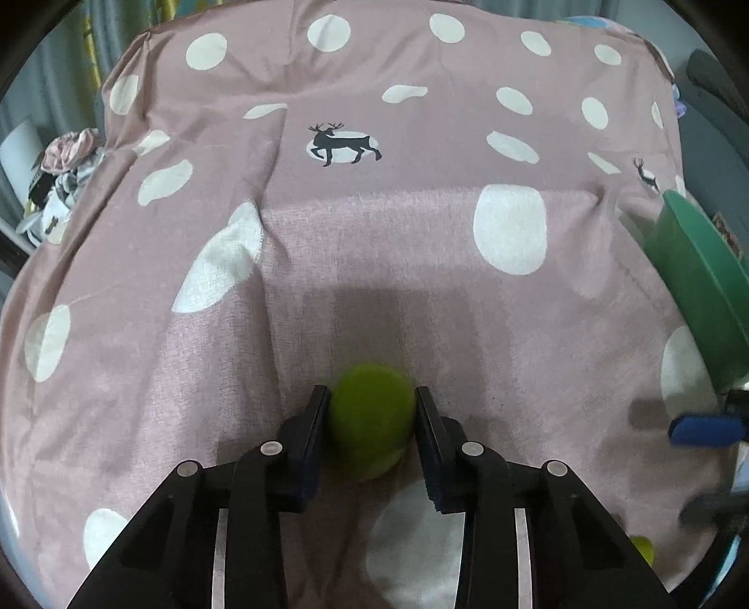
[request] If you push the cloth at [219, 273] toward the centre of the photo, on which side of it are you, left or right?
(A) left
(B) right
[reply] (A)
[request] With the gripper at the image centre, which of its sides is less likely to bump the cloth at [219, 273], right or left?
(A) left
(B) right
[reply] (B)
